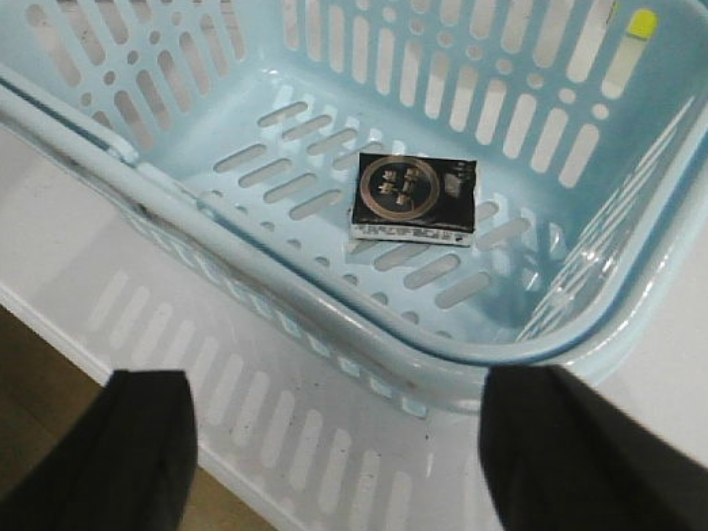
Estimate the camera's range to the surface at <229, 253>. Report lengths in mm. Depth: 219 millimeters.
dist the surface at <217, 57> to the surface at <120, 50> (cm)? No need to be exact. Estimated: 9 centimeters.
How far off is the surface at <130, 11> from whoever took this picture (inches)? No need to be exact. Roughly 14 inches.
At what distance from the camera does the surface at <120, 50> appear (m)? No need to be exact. It's 0.37 meters away.
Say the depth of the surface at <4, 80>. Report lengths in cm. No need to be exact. 25 centimeters from the camera.
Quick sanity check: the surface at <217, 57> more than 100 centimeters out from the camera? No.
